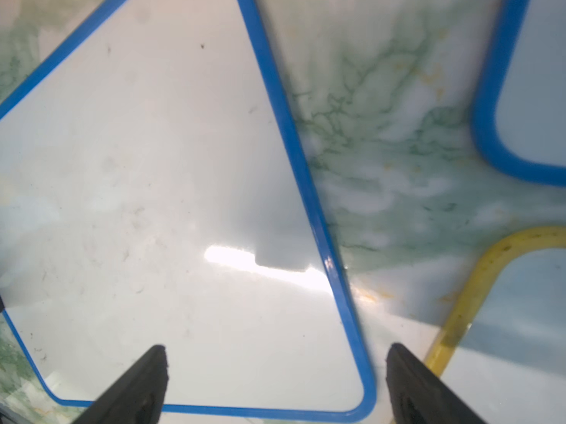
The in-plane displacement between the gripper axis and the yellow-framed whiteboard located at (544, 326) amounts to 100 mm to the right and 13 mm up.
